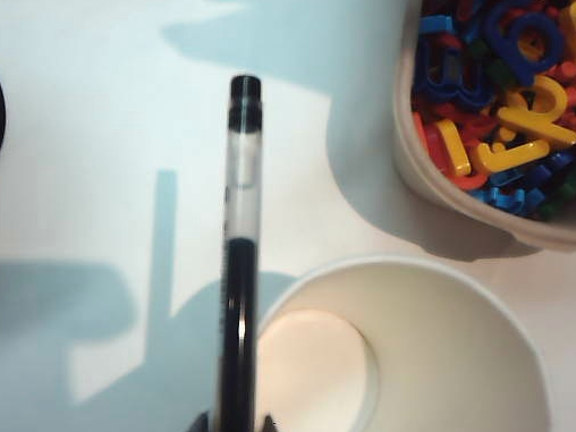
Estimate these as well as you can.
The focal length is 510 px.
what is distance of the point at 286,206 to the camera The point at 286,206 sits about 0.20 m away.
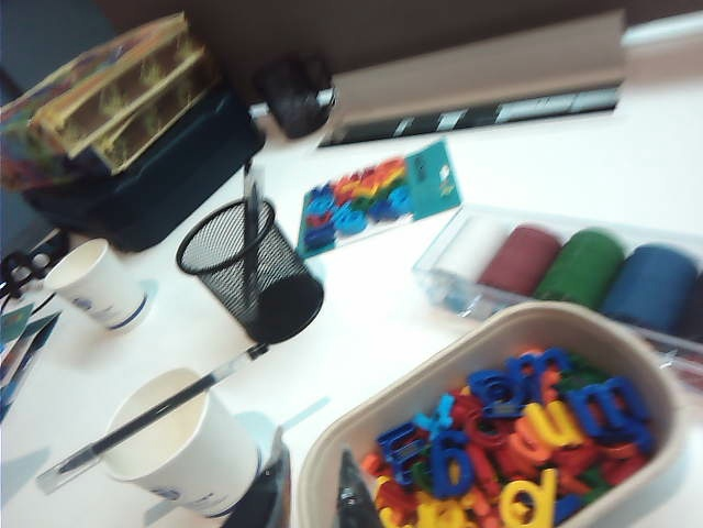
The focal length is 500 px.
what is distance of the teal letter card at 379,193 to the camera The teal letter card at 379,193 sits about 0.51 m away.
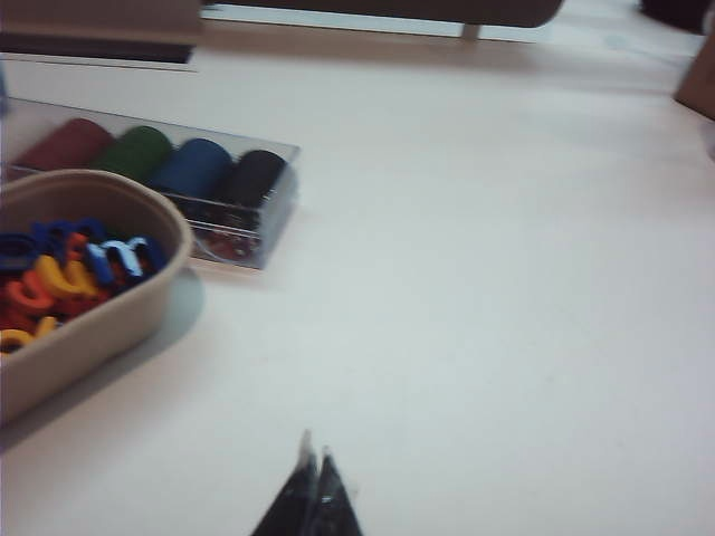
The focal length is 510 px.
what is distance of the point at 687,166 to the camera The point at 687,166 sits about 0.44 m away.
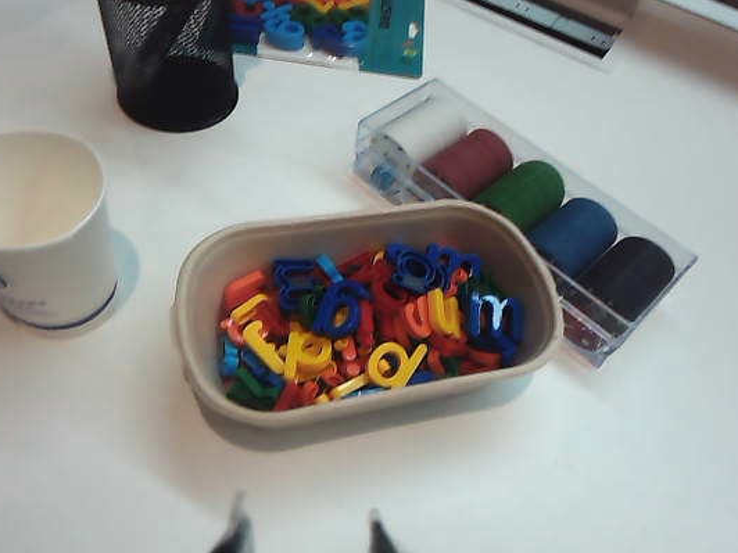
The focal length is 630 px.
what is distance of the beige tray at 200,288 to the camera The beige tray at 200,288 sits about 0.32 m away.
